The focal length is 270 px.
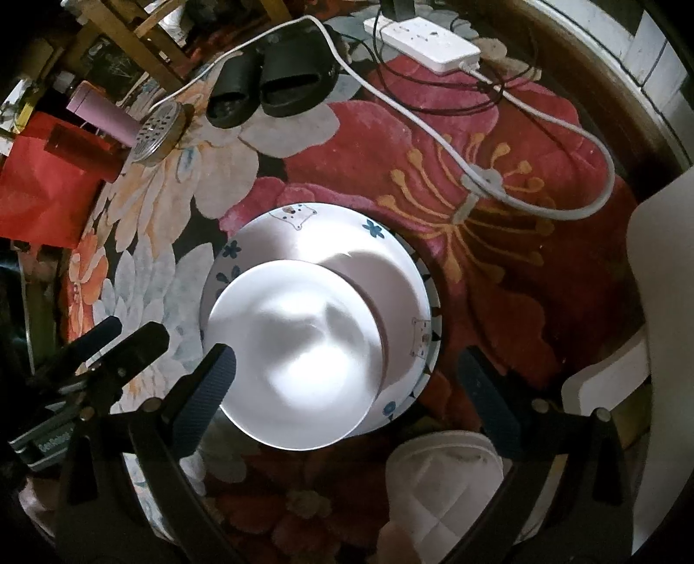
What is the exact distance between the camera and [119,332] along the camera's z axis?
16.5 centimetres

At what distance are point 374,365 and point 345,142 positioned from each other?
0.243 meters

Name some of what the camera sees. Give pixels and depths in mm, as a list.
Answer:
- carpet [499, 142]: 233 mm

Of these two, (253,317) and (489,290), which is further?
(489,290)

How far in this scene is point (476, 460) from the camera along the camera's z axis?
0.155m

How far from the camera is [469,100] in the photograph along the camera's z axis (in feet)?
0.814

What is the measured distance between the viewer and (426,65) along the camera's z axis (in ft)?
0.850

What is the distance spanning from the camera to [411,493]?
0.154 m

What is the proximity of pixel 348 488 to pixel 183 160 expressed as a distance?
50.0 centimetres

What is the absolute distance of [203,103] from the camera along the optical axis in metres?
0.365

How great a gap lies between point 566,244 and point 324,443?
0.908 ft

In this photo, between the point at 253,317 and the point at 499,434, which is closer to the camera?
the point at 499,434

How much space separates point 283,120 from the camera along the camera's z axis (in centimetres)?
30.3

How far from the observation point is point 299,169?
11.11 inches

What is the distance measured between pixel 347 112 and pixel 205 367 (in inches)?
12.22

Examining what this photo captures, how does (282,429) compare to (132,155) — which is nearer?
(282,429)

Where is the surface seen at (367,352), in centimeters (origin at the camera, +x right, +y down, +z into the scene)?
(1.3, 4.0, 13.6)

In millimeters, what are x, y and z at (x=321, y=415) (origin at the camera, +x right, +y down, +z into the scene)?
(-13, 83, 143)
